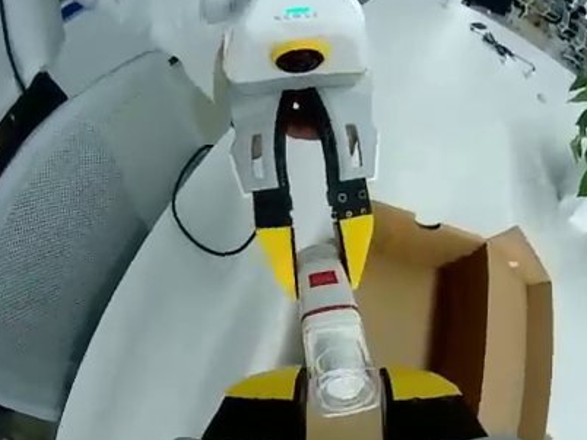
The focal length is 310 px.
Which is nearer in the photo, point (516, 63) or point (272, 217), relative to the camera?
point (272, 217)

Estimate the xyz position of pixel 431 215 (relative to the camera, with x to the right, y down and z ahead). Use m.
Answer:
(0.192, -0.007, 0.400)

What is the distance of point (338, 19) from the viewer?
10.8 cm

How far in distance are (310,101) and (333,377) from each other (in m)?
0.15

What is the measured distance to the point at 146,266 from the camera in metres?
0.33

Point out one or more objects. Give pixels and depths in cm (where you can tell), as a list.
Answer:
- black cable [209,250]
- bottle [324,304]: 14.6 cm
- shoe box [503,326]: 25.5 cm

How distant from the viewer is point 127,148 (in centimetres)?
34.5

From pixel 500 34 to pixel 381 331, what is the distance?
1.39 m

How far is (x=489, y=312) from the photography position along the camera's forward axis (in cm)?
24.3

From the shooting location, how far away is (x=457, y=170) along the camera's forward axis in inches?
17.84

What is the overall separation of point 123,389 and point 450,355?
358 mm

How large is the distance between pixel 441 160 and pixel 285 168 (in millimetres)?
373

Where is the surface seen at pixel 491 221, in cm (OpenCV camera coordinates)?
(30.4, 0.0, 40.6)

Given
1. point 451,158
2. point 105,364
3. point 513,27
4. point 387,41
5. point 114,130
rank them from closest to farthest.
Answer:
1. point 105,364
2. point 114,130
3. point 451,158
4. point 387,41
5. point 513,27

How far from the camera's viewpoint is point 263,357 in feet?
0.96

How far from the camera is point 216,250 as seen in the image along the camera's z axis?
0.35 m

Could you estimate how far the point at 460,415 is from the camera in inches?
2.67

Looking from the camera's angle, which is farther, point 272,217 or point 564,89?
point 564,89
